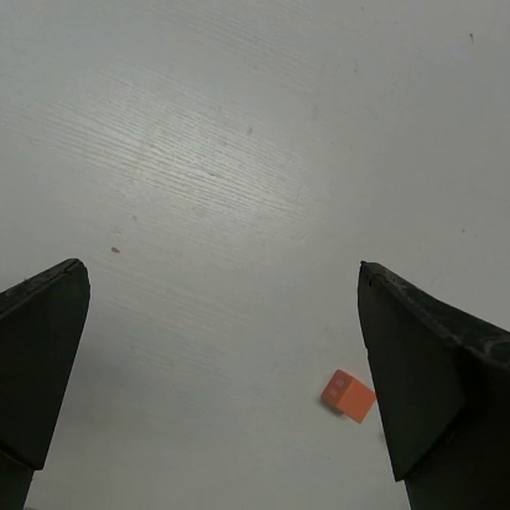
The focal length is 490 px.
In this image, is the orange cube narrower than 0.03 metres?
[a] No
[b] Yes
a
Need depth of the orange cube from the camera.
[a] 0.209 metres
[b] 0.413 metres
b
